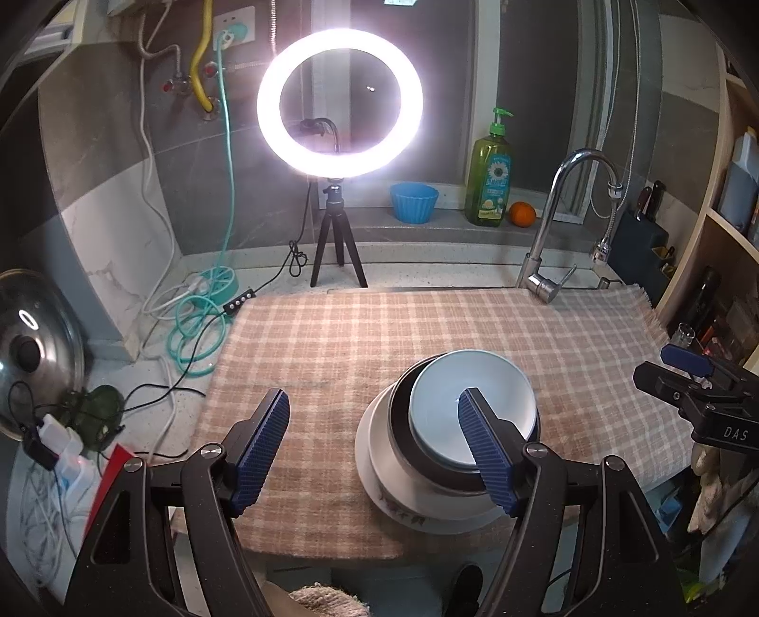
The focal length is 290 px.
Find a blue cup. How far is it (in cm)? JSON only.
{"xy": [414, 202], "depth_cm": 57.7}
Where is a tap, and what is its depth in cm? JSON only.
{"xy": [546, 223], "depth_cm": 44.5}
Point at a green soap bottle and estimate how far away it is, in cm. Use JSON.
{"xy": [490, 176], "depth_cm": 54.2}
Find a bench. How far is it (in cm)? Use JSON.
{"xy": [427, 266], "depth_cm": 64.9}
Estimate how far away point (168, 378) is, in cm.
38.9
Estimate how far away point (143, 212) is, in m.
0.44
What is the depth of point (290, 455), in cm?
30.3
